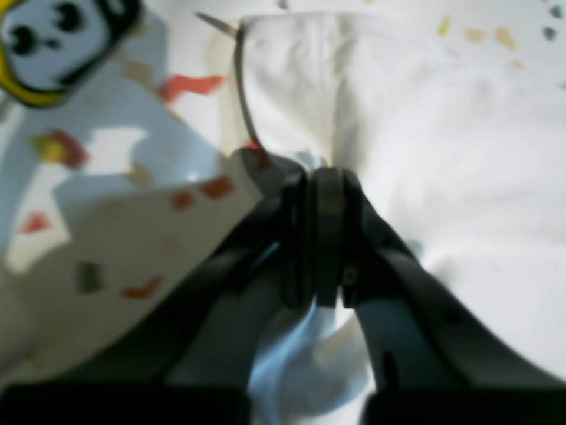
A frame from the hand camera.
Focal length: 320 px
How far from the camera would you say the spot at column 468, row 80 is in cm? 12.6 centimetres
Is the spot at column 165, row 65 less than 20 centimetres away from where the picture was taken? Yes
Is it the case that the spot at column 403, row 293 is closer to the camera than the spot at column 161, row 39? Yes
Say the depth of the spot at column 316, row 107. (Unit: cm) 11.3 centimetres
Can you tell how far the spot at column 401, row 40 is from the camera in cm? 12.0 centimetres
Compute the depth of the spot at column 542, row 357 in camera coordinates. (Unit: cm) 14.6 centimetres
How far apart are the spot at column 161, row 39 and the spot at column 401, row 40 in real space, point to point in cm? 8.7 centimetres
